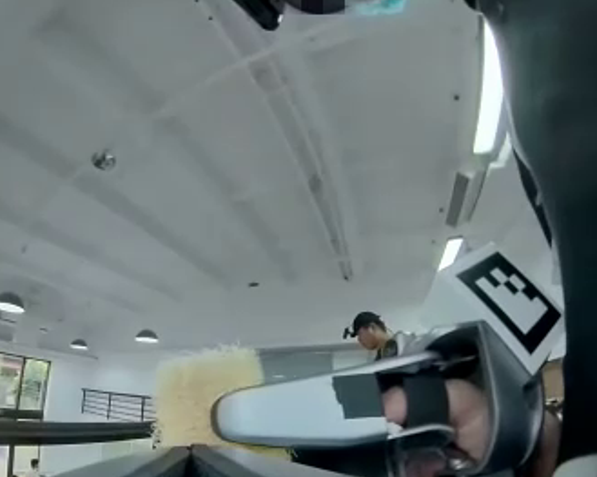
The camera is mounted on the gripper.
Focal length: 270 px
In this picture, how far from the camera is the spot at pixel (68, 256)? -> 3.50 meters
In this picture, how far from the camera is the spot at pixel (162, 66)? -> 2.07 meters
In this picture, how far from the camera is the spot at pixel (100, 271)? -> 4.02 meters
In this picture, how far from the camera is the spot at pixel (107, 385)? -> 4.53 meters
In this picture, how far from the camera is the spot at pixel (303, 194)? -> 3.71 meters
